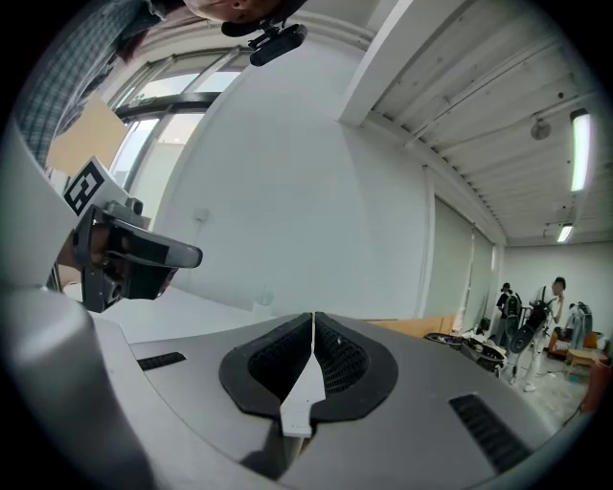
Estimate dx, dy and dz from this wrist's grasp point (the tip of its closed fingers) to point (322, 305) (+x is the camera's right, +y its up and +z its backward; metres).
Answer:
(0.072, -0.386, -0.860)

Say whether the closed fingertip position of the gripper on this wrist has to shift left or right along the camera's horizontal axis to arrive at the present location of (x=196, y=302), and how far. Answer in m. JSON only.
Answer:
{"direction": "left", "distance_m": 0.619}

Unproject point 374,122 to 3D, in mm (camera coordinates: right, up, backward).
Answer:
(559, 1109, -1044)

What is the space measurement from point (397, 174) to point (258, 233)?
133.8cm

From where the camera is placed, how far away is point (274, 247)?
0.915m

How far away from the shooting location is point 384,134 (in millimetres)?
1125

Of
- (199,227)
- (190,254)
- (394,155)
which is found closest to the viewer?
(190,254)

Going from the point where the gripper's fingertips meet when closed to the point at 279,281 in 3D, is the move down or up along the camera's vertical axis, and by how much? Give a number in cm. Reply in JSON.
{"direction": "down", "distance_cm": 19.8}

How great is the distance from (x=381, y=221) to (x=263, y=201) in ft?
3.020

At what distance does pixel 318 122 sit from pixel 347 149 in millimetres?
356

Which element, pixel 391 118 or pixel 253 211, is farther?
pixel 391 118

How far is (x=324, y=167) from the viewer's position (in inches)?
40.18

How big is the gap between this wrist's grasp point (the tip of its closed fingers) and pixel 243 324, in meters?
0.653

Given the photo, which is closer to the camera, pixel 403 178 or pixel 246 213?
pixel 246 213

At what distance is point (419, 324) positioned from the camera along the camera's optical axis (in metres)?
1.130

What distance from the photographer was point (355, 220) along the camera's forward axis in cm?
106.2

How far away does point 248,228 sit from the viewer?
883 millimetres

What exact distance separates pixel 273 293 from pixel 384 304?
90.5 cm

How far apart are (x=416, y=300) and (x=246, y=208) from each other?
168.4 centimetres

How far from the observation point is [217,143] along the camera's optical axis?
84.1 cm

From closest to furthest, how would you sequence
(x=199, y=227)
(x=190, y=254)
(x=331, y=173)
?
1. (x=190, y=254)
2. (x=199, y=227)
3. (x=331, y=173)

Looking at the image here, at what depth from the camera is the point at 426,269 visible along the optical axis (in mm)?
1204

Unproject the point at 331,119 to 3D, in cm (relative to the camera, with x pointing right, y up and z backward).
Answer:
(16.9, 112.3, -106.5)

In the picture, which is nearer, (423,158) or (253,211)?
(253,211)

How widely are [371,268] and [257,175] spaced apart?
1.081 meters

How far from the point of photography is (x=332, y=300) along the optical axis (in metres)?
0.988

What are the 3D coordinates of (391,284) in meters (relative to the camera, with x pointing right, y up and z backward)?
(0.665, -0.353, -1.122)
